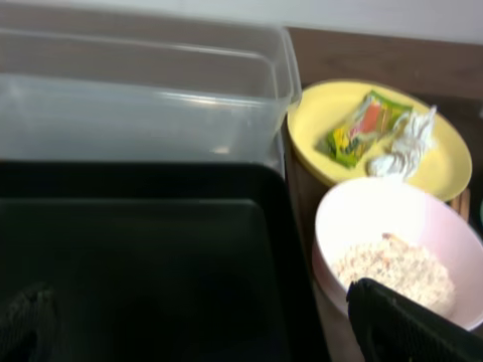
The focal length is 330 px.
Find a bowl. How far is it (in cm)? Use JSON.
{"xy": [372, 206], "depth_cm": 27.5}
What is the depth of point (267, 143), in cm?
28.0
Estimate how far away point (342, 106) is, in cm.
38.9
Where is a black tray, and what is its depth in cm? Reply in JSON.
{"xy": [160, 242], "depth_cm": 26.7}
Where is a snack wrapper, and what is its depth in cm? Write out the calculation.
Position in the image: (378, 114)
Edge pixels: (353, 112), (377, 139)
Size in pixels = √((377 − 353)² + (139 − 112)²) = 36 px
Physical size ≈ 4.1 cm
Distance from the camera = focal length × physical size / size in pixels = 330 × 4.1 / 36 = 37.6 cm
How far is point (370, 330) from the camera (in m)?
0.08
